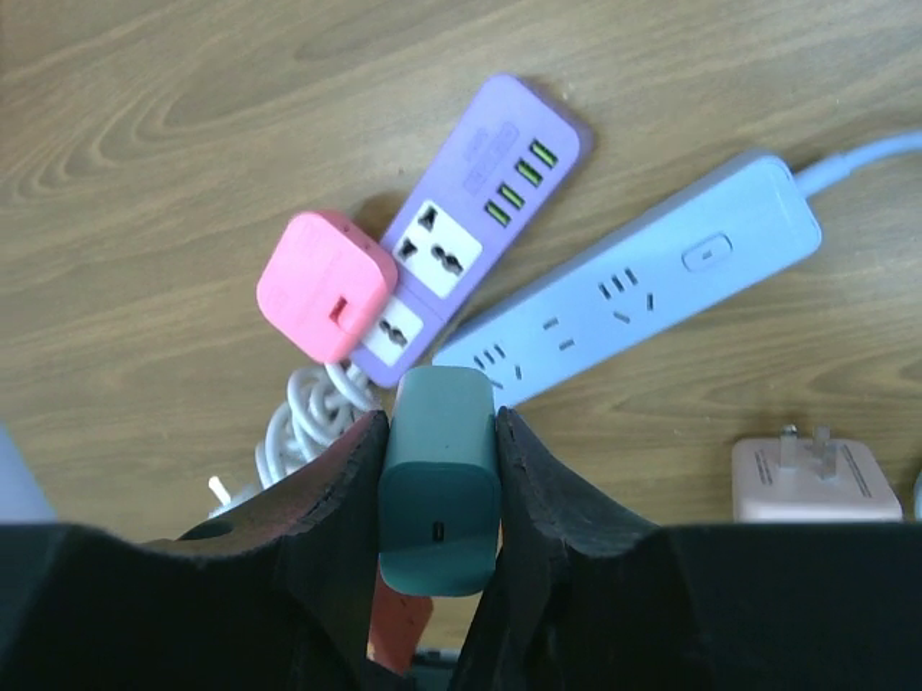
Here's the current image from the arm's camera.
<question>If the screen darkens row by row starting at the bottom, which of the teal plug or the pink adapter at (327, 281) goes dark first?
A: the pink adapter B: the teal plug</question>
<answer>B</answer>
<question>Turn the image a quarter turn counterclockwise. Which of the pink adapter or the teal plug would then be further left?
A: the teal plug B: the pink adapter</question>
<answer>B</answer>
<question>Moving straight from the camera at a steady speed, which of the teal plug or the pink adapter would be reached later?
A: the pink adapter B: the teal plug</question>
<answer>A</answer>
